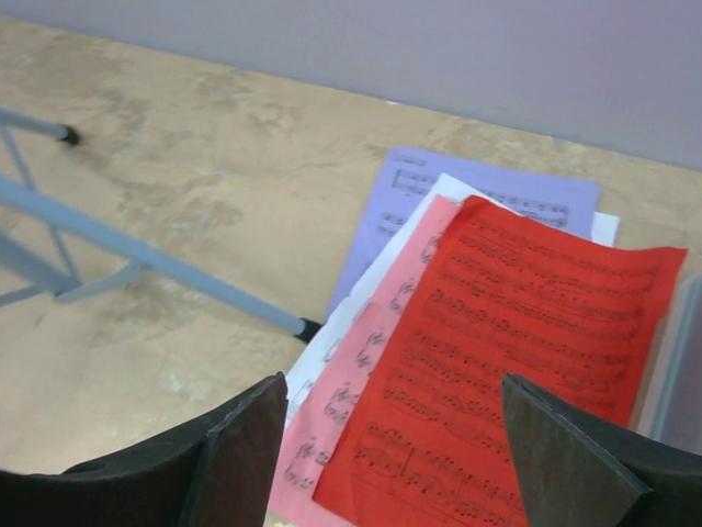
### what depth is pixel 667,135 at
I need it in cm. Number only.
42.7

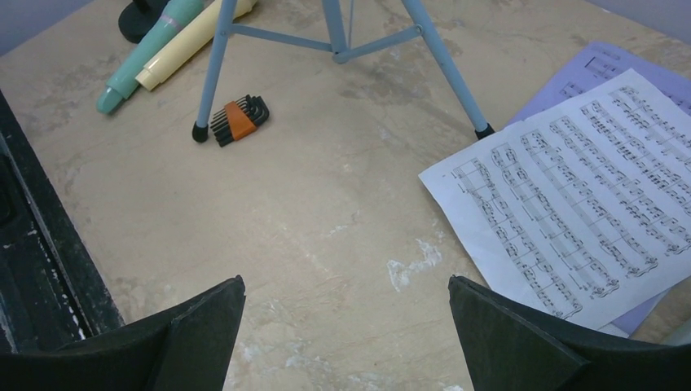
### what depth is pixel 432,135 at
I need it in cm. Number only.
42.3

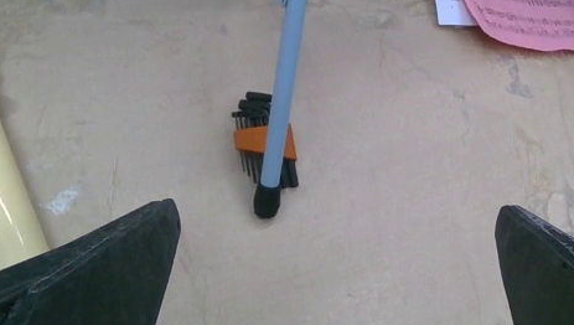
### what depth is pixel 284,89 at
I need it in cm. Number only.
35.2

